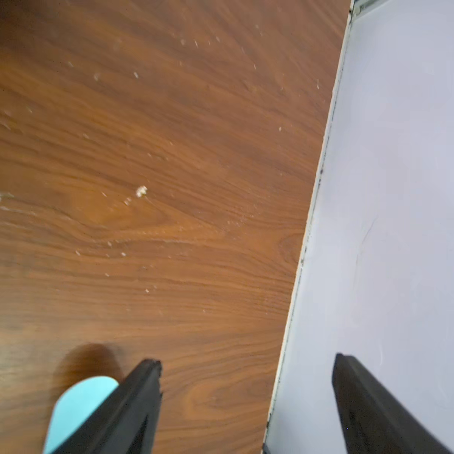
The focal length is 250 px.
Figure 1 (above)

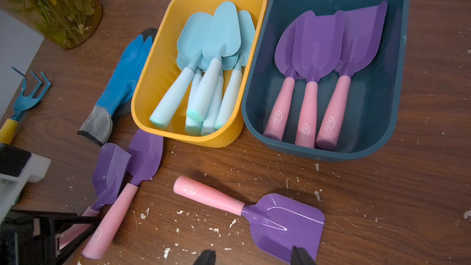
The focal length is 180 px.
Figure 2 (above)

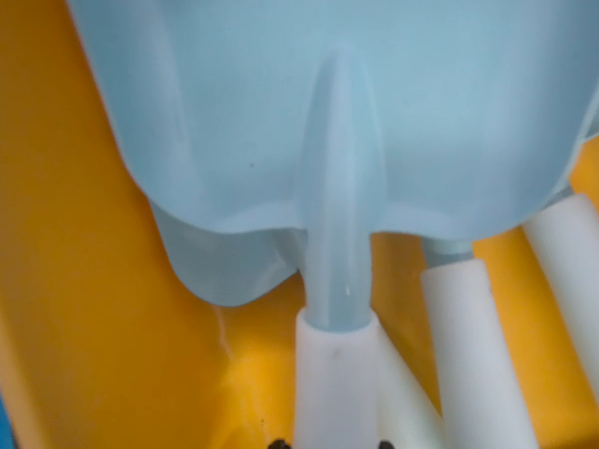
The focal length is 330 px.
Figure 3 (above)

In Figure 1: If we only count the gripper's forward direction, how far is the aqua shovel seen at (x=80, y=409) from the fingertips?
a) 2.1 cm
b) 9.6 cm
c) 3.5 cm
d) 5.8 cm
d)
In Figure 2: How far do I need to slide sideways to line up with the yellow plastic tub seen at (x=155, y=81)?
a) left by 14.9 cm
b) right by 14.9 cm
a)
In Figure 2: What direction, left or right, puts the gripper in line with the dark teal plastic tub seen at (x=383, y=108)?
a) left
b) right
b)
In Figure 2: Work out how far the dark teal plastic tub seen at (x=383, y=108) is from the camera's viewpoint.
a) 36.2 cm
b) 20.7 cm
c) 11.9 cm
b)
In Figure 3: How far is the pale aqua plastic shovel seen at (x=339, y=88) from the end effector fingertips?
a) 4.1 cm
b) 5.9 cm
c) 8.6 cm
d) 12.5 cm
c)
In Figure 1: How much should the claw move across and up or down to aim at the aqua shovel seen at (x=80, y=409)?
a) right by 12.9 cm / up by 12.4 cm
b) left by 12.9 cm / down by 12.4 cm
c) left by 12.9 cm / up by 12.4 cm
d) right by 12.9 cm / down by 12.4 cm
b)
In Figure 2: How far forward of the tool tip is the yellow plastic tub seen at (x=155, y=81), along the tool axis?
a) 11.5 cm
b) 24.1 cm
b)
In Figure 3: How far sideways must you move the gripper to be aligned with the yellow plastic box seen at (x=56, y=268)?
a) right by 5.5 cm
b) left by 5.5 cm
b)
